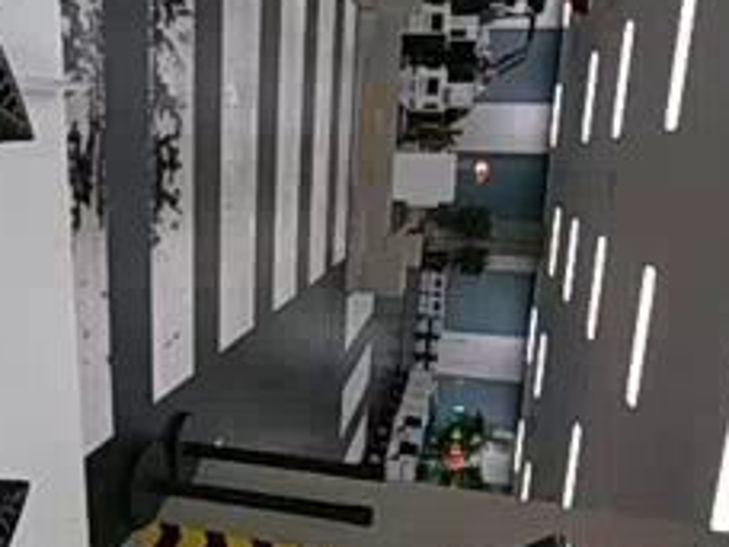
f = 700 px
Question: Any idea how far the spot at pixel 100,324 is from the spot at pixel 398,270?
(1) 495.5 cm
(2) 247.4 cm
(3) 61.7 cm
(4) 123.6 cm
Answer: (1) 495.5 cm

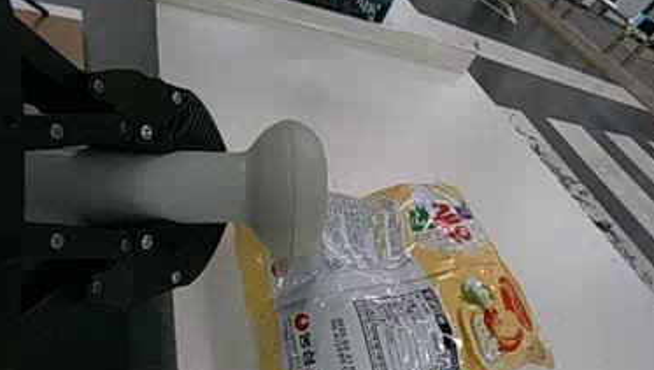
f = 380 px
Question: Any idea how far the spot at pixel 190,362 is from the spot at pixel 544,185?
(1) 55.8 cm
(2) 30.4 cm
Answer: (1) 55.8 cm

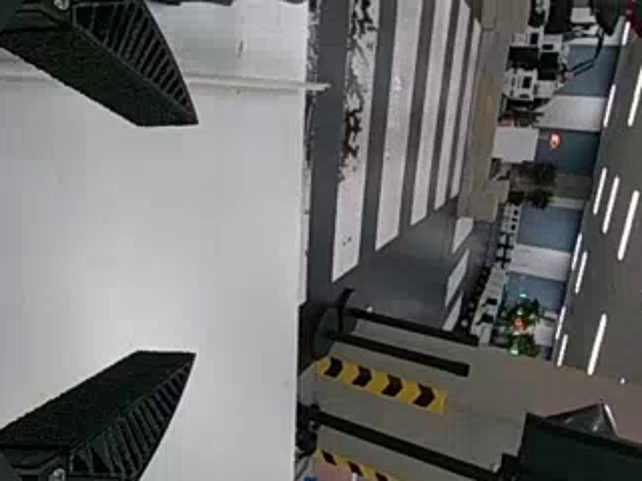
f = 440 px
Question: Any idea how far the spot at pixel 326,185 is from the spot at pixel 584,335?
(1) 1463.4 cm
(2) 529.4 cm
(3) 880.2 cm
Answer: (3) 880.2 cm

